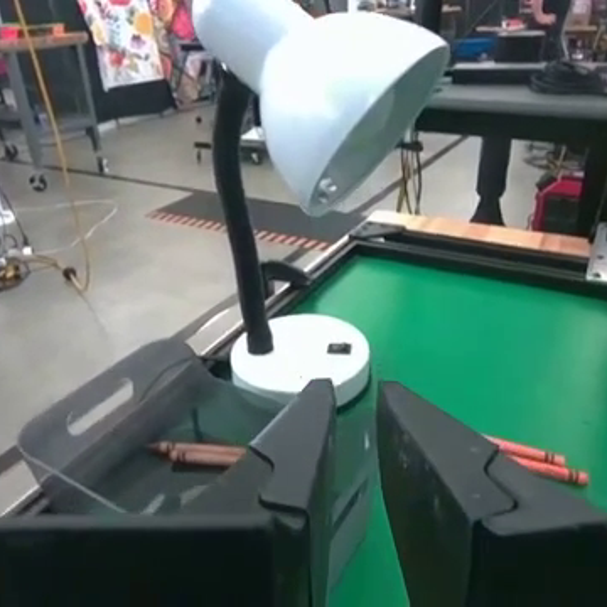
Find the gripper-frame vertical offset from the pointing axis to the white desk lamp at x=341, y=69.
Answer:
up by 3.0 inches
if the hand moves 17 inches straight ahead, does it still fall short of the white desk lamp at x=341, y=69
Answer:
nope
